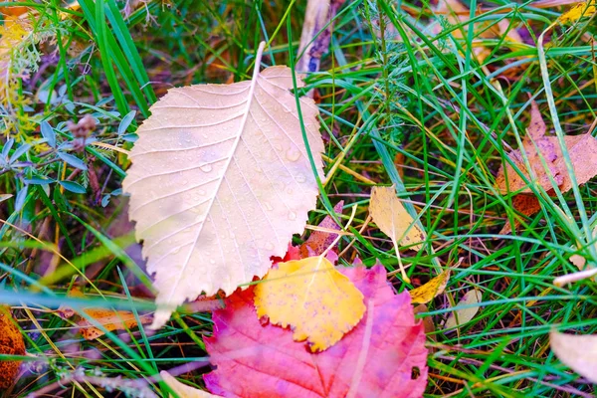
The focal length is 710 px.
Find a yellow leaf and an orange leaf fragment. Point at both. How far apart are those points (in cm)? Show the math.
Yellow leaf: pixel (221, 183), depth ≈ 21.7 cm
Orange leaf fragment: pixel (310, 300), depth ≈ 20.5 cm
Difference across the image ≈ 4.4 cm
Depth difference = 21.7 - 20.5 = 1.2 cm
Distance = sqrt(difference across the image^2 + depth difference^2) = sqrt(4.4^2 + 1.2^2) = 4.6 cm
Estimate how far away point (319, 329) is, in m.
0.201
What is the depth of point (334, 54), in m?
0.305
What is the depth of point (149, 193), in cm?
20.8
